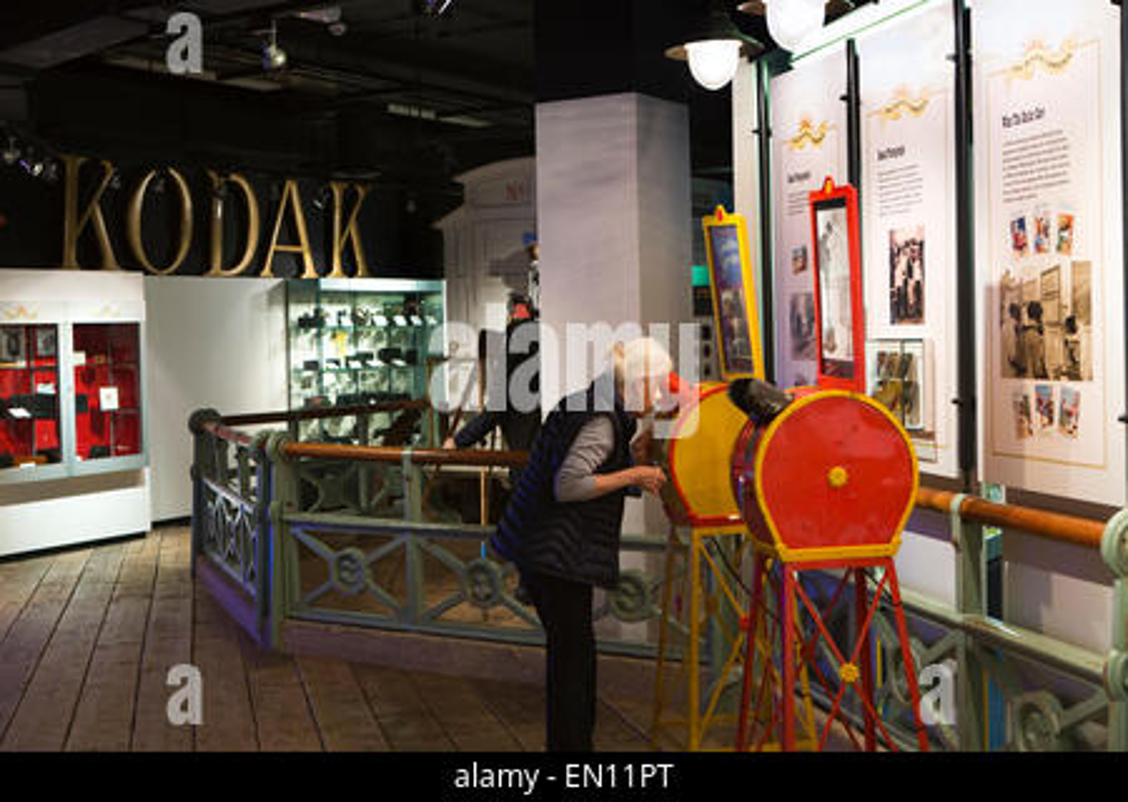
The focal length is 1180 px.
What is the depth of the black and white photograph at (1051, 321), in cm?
371.5
